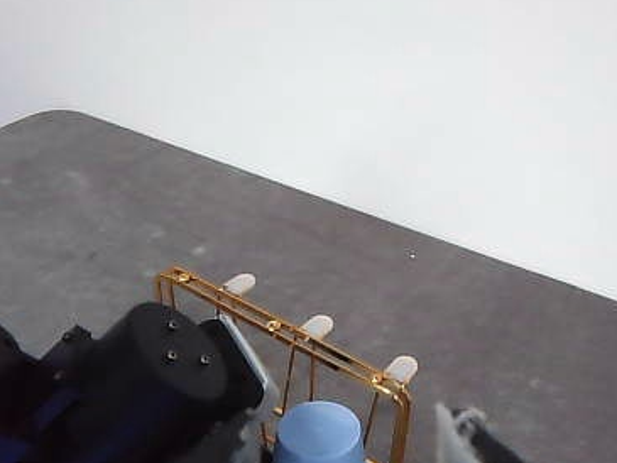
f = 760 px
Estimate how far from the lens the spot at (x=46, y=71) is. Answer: 116.8 centimeters
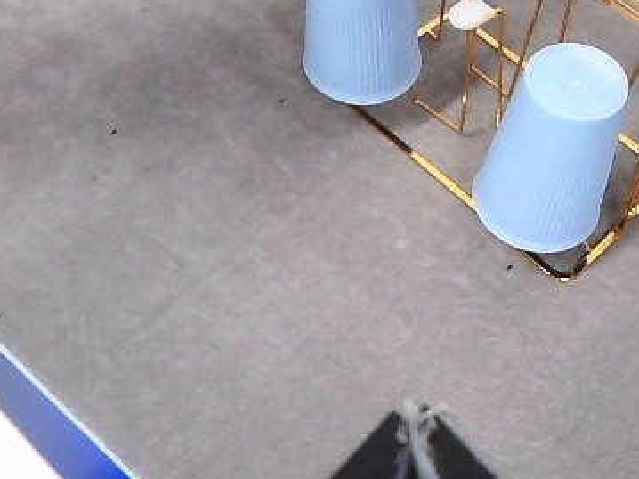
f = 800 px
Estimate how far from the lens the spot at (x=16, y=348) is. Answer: 51.6 centimeters
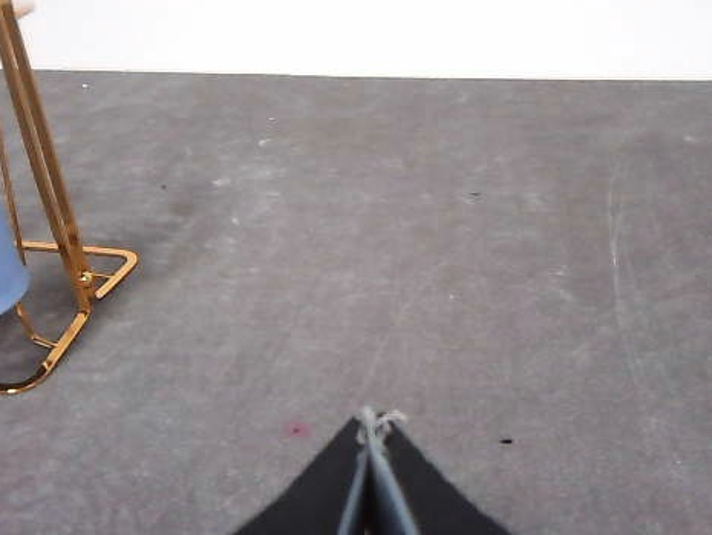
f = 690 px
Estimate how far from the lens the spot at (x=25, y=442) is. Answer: 28.9 centimeters
